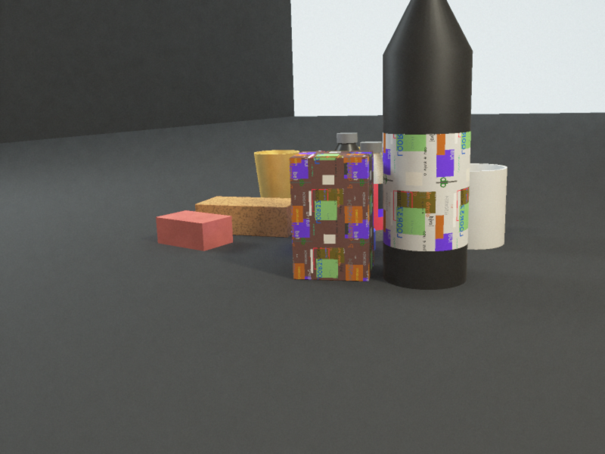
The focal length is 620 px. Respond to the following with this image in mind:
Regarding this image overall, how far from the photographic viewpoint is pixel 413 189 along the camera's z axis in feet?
1.985

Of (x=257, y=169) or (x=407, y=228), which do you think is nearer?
(x=407, y=228)

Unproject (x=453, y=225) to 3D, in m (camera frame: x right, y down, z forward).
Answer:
(0.150, -0.001, 0.613)

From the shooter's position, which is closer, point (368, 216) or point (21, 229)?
point (368, 216)

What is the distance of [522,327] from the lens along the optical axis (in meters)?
0.517

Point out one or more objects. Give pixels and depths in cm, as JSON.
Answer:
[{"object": "box", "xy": [332, 215], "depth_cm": 64.6}, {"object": "block", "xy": [194, 230], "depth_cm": 81.0}]

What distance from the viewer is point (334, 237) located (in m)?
0.651

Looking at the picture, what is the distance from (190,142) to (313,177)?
223.8 cm

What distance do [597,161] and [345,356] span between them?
1415 millimetres

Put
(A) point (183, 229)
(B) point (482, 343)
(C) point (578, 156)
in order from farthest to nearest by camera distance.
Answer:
1. (C) point (578, 156)
2. (A) point (183, 229)
3. (B) point (482, 343)

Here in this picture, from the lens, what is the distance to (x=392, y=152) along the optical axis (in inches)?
24.20

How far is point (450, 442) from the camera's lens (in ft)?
1.153

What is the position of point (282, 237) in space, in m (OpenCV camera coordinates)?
(-0.028, 0.014, 0.871)

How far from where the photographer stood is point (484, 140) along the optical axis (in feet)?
7.983

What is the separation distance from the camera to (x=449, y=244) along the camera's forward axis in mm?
615

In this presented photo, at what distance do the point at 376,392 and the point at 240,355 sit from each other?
11.9 cm

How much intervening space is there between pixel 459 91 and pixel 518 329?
229 millimetres

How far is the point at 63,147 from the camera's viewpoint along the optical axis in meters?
2.747
